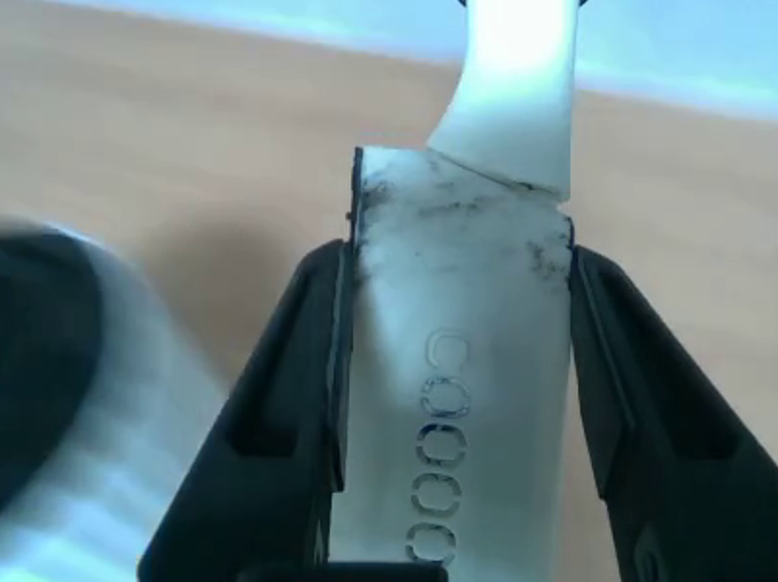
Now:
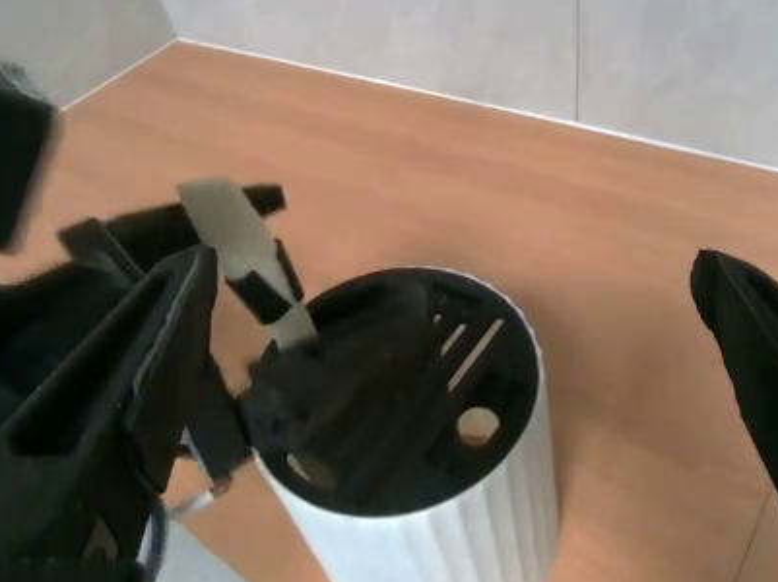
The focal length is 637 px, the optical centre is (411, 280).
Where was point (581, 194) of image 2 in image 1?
[323, 125]
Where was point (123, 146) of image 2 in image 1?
out of view
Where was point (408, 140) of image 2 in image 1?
[125, 76]
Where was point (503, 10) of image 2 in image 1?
out of view
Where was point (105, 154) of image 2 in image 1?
out of view
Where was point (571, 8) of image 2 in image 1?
out of view
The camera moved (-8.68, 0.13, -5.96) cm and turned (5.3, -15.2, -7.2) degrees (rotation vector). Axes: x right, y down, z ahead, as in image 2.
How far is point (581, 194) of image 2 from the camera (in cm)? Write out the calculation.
Same point in image 1: (323, 125)
Lens distortion: small
With the camera's turn undone = (323, 125) rotated by (-5.3, 15.2, 7.2) degrees = (509, 187)
Disparity in x = 509 - 581 = -72 px
Pixels from centre = 509 - 411 = 98 px
Depth = (focal length × move right - pixels from centre × move ahead) / disparity = (637 × (-8.68) - 98 × (-5.96)) / (-72) = (-5529.16 - (-584.08)) / (-72) = -4945.08 / (-72) = 68.7 cm
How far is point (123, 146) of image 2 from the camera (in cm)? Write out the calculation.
Same point in image 1: out of view, so can't triangulate
Depth ≈ 95.9 cm
